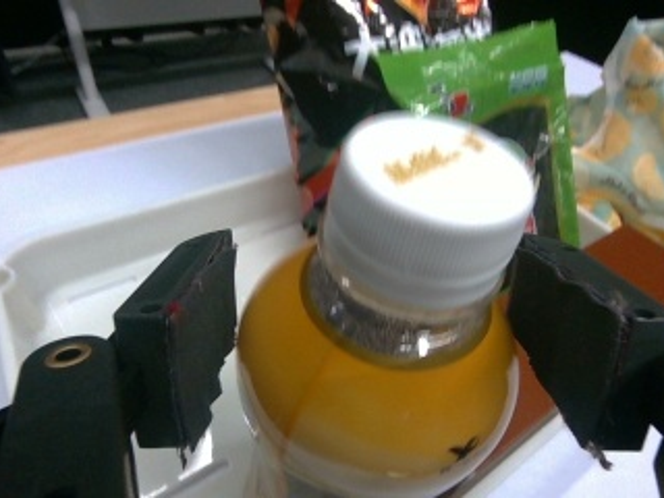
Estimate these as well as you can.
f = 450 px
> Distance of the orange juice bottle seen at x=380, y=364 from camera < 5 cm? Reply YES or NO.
NO
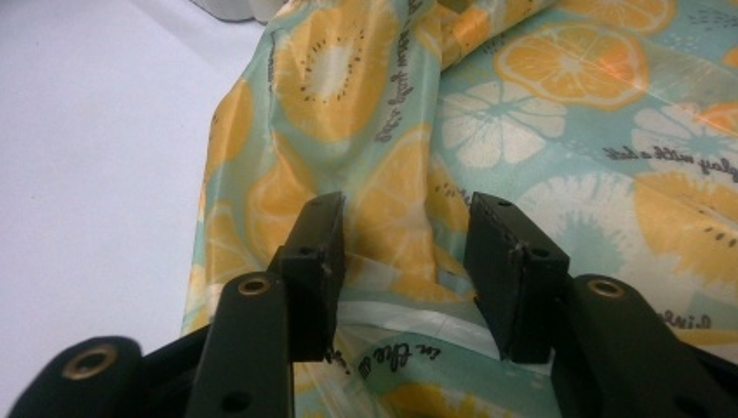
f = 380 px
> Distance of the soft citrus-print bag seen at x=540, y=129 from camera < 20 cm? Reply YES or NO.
YES
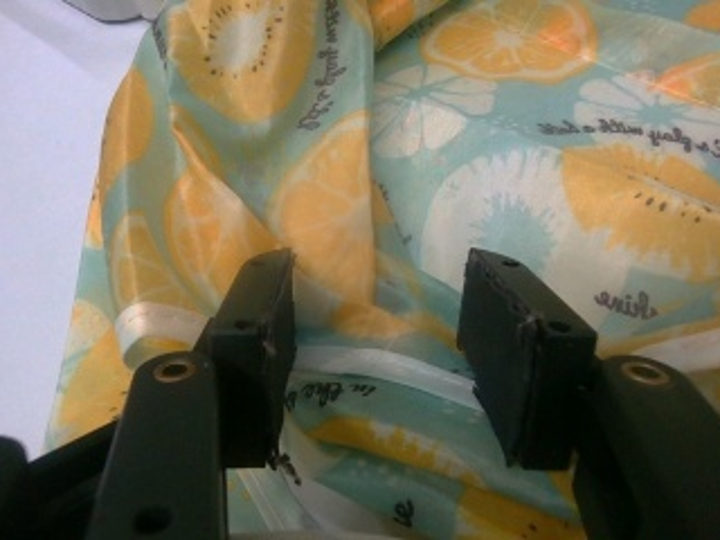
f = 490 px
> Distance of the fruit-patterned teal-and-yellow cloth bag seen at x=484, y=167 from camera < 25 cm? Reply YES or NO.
YES
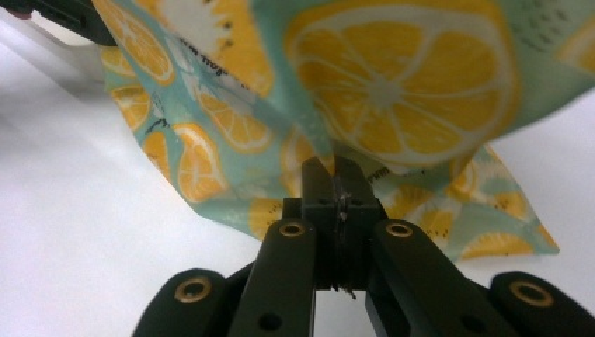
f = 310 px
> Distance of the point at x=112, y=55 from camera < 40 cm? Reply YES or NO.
YES
